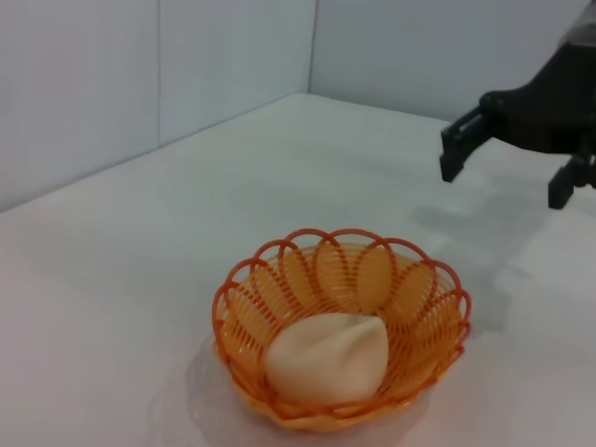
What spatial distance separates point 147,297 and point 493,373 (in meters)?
0.237

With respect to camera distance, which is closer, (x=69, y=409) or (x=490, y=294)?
(x=69, y=409)

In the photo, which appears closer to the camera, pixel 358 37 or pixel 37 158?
pixel 37 158

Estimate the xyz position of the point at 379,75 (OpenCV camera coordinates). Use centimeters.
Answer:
(12.1, -22.2, 95.8)

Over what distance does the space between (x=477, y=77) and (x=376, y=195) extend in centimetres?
35.3

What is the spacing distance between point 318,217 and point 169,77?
23.5 cm

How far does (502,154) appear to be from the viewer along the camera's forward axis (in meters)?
0.812

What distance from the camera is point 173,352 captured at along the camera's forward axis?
0.400 m

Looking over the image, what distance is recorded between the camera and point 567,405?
39.2 cm

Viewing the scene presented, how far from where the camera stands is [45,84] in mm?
537

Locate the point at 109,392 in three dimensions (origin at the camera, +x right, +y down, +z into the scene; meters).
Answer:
(-0.106, 0.096, 0.363)

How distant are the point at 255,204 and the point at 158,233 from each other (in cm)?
10.7

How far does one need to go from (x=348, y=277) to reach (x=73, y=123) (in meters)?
0.303

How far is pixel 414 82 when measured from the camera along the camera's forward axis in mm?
940

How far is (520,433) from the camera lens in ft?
1.201

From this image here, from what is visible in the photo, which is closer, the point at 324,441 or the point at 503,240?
the point at 324,441

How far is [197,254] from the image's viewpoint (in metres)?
0.508

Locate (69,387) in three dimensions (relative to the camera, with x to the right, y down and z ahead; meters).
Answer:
(-0.129, 0.093, 0.364)

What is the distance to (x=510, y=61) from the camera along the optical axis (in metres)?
0.878

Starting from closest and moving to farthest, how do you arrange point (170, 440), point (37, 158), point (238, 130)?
point (170, 440)
point (37, 158)
point (238, 130)

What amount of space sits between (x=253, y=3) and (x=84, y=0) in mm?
284

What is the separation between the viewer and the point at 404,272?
1.411 feet

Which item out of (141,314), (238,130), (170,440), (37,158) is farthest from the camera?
(238,130)
